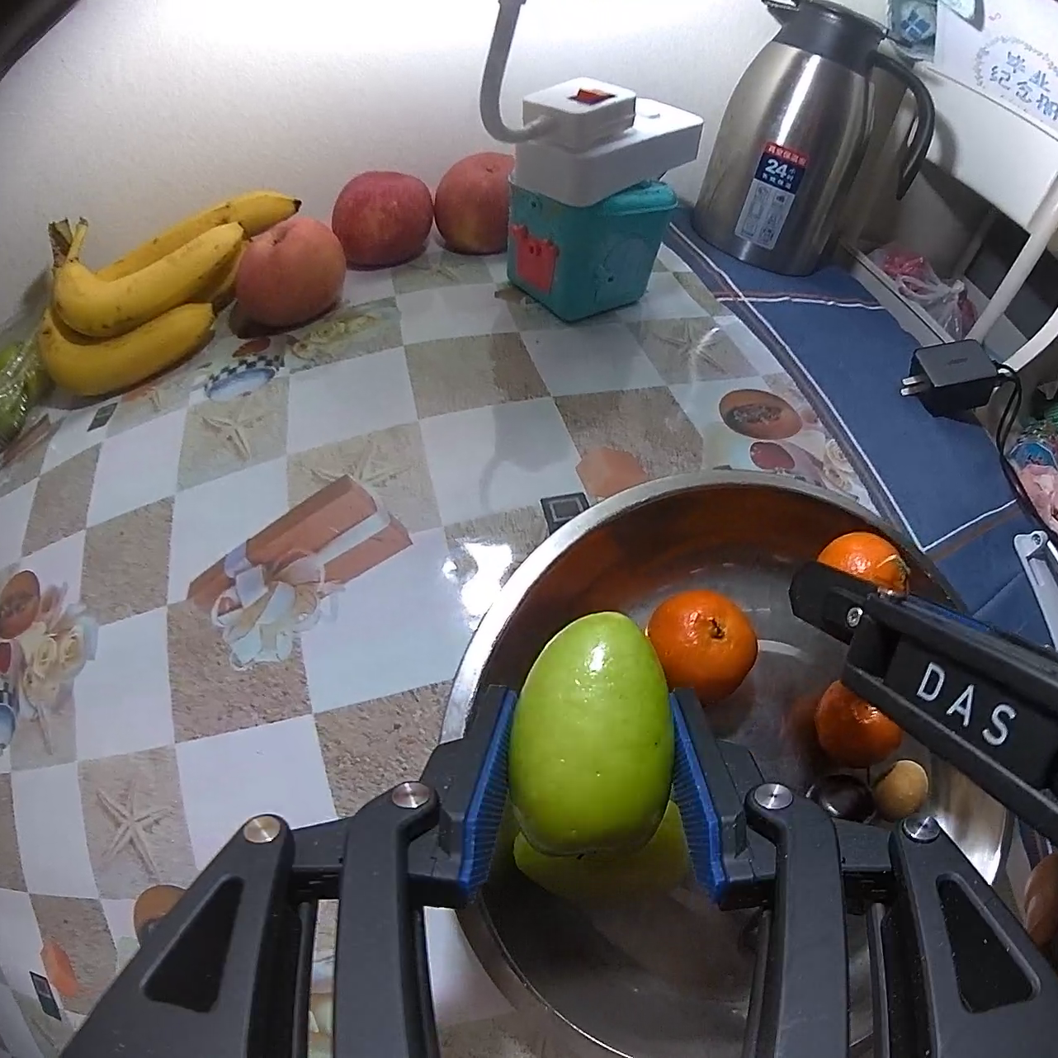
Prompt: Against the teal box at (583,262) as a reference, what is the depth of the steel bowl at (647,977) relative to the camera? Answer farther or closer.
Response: closer

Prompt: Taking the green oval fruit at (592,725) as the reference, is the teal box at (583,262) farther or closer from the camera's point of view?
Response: farther

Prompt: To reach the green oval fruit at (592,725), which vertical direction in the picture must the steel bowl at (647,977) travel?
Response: up

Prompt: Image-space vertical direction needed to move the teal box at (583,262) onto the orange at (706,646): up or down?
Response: down

